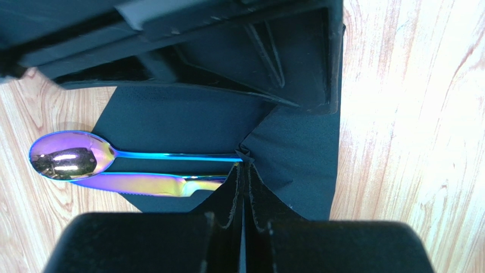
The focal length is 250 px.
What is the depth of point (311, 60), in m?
0.091
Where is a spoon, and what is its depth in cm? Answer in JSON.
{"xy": [71, 154], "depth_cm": 17.4}
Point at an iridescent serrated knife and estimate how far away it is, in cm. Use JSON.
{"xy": [135, 183], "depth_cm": 18.9}
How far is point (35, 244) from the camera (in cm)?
24.3
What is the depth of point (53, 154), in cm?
17.4
